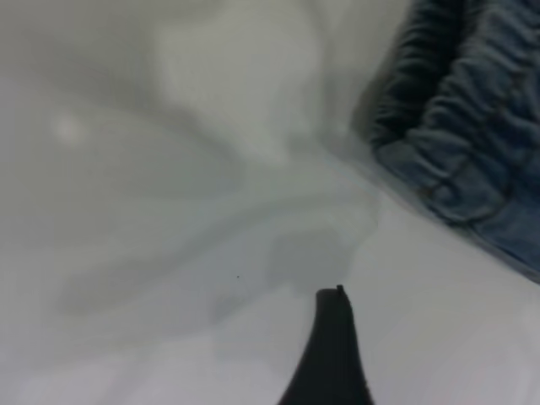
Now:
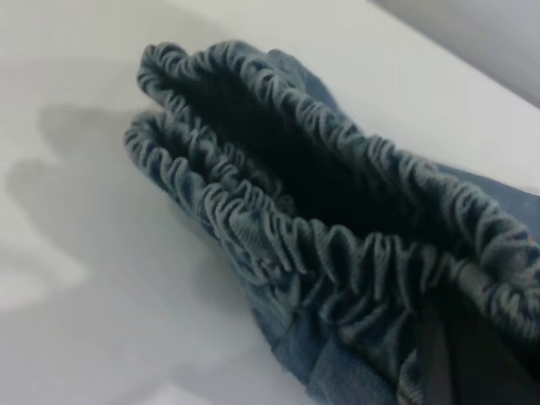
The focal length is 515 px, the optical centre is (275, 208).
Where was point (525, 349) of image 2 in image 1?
on the gripper
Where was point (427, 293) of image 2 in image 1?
moved
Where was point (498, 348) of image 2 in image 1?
on the gripper
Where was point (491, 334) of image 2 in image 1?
on the gripper
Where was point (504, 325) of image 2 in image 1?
on the gripper
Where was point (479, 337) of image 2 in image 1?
on the gripper
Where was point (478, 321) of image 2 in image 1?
on the gripper
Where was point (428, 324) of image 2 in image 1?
on the gripper
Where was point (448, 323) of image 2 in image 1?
on the gripper
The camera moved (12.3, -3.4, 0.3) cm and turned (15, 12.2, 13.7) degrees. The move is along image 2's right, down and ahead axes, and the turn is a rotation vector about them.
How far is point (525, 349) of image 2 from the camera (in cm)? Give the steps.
In image 1: it moves with the camera, so can't triangulate
Depth ≈ 9.9 cm
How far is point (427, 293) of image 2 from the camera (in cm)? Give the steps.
In image 1: it moved, so can't triangulate
Depth ≈ 12.4 cm
